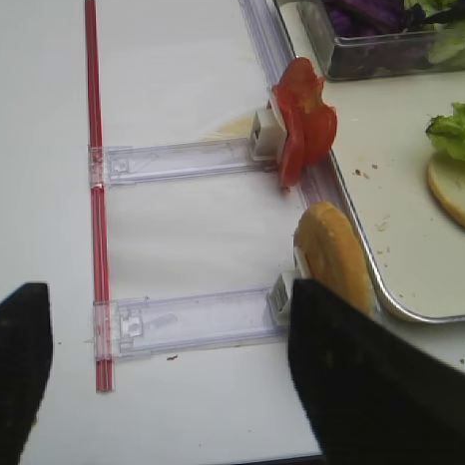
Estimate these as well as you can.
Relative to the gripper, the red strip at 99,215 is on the left.
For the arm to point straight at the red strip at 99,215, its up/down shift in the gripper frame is 6.9 cm down.
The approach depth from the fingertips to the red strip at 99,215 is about 22.8 cm.
